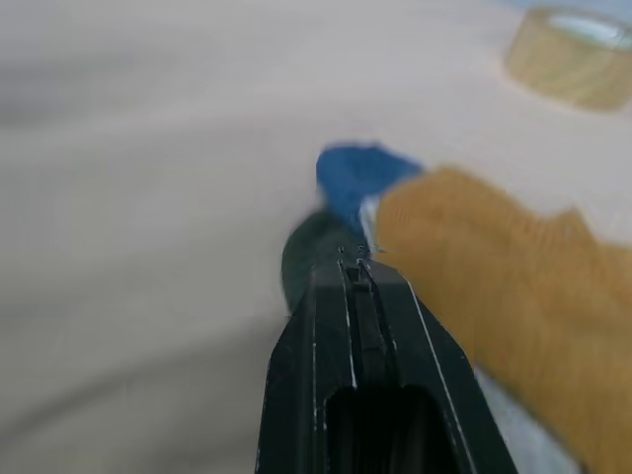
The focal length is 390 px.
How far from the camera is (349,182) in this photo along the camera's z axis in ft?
0.511

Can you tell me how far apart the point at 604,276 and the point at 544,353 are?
50 mm

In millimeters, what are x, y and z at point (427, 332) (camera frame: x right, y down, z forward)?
(20, 16, 65)

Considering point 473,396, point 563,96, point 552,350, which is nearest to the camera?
point 473,396

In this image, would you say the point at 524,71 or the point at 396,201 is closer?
the point at 396,201

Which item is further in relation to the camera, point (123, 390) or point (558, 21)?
point (558, 21)

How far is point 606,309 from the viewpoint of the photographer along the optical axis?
109 millimetres

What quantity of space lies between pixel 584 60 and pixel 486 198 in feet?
0.877

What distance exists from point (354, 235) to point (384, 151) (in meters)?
0.063

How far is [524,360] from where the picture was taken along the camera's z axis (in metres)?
0.088

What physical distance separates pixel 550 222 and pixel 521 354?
6.2 centimetres

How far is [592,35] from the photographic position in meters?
0.341

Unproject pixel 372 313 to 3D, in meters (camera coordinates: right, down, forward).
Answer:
(0.011, 0.014, 0.069)

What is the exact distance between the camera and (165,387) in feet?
0.388

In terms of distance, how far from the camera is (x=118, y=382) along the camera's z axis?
0.387ft

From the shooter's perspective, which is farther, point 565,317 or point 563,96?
point 563,96

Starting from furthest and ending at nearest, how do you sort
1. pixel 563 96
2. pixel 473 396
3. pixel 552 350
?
pixel 563 96 > pixel 552 350 > pixel 473 396

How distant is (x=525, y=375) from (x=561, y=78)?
328 mm

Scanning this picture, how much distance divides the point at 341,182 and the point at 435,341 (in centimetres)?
9.9

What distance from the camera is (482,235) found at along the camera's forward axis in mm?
117

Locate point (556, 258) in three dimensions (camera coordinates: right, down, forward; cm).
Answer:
(7.6, 0.7, 11.9)

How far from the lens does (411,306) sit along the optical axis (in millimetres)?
70

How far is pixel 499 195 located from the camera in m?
0.134
